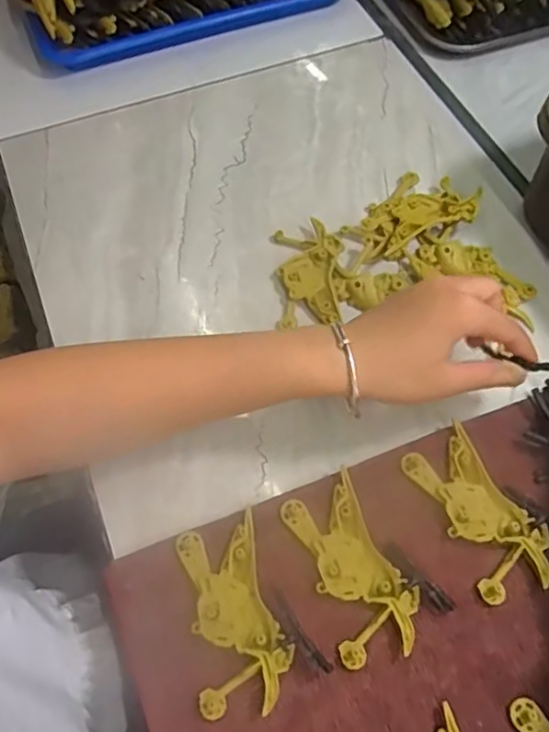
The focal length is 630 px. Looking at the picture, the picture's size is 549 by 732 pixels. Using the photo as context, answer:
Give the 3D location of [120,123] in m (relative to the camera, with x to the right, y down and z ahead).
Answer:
(-0.144, -0.226, 0.567)

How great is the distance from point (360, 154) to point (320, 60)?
5.45 inches

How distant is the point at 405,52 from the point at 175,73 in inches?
8.92

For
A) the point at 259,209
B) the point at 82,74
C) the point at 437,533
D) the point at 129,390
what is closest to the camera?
the point at 129,390

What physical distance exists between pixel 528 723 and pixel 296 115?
49.1 centimetres

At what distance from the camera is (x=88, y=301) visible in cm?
47.9

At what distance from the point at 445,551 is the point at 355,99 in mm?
414

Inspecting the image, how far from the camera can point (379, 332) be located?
1.183ft

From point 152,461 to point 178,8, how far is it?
1.438 ft

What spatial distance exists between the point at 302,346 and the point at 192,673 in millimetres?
188

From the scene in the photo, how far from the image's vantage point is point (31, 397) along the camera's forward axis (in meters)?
0.330

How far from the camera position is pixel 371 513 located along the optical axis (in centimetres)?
40.1

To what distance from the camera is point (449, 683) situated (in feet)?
1.150

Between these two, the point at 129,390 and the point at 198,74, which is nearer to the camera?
the point at 129,390

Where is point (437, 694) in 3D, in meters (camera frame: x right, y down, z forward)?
(0.085, 0.174, 0.347)

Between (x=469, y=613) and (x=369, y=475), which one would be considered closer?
(x=469, y=613)

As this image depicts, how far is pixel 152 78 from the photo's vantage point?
22.97 inches

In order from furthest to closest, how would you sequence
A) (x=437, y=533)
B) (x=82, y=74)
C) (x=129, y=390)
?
(x=82, y=74) > (x=437, y=533) > (x=129, y=390)

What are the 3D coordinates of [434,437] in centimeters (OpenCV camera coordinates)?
(10.4, 4.6, 42.1)

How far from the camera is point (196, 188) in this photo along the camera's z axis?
1.732 ft

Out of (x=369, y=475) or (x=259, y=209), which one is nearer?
(x=369, y=475)

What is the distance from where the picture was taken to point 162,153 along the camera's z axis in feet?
1.777

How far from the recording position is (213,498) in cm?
40.5
